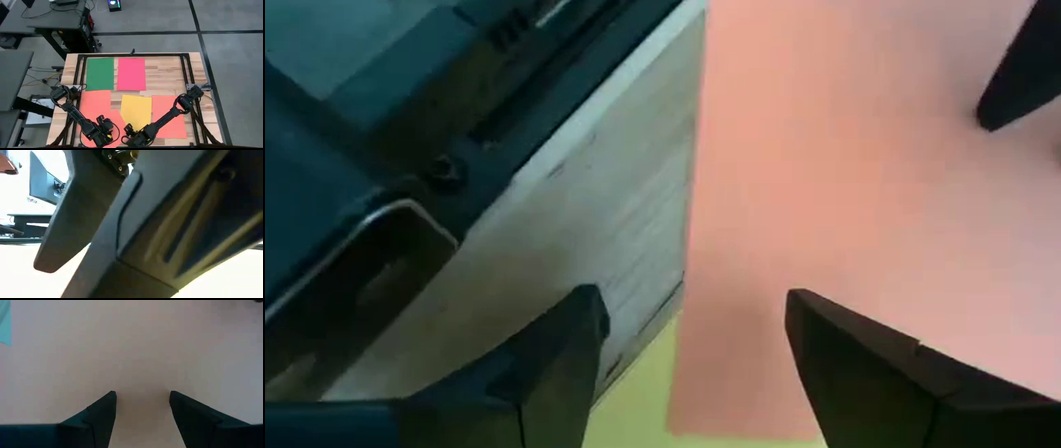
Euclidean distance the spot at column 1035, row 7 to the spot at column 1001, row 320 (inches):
3.7
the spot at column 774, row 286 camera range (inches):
5.3
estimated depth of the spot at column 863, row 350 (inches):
2.9
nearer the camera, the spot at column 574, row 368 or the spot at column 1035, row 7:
spot at column 574, row 368
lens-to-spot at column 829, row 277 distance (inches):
5.4
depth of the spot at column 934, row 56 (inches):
6.2
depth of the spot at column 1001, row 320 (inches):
5.6
